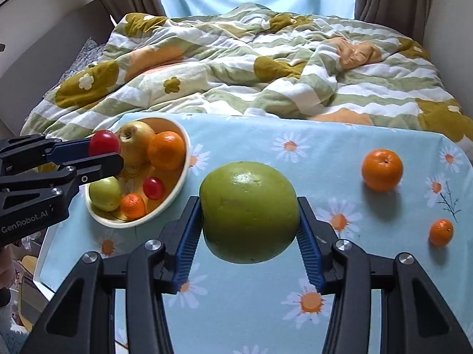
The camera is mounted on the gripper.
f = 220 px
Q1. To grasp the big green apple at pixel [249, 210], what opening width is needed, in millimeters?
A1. 45 mm

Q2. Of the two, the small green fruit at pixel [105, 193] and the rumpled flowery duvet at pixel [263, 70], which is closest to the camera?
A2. The small green fruit

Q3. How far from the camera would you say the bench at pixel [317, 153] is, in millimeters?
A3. 308 mm

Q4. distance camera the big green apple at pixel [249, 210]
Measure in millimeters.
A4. 87 mm

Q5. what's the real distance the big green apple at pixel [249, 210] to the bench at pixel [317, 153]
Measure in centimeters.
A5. 24.4 cm

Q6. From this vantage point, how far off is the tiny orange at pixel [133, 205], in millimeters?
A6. 259 mm

